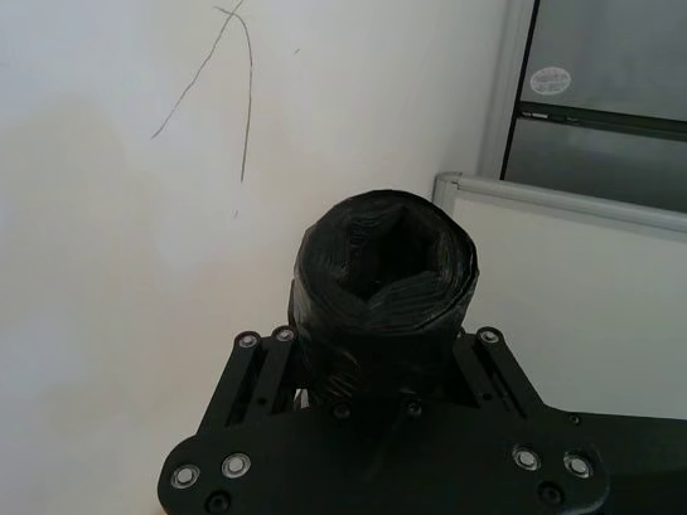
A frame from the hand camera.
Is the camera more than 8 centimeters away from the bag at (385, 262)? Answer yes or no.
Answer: yes
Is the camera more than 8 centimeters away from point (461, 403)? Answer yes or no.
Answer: yes
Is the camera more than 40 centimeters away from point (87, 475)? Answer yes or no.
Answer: no
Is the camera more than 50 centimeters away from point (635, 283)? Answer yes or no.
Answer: yes
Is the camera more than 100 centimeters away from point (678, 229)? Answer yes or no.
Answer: no
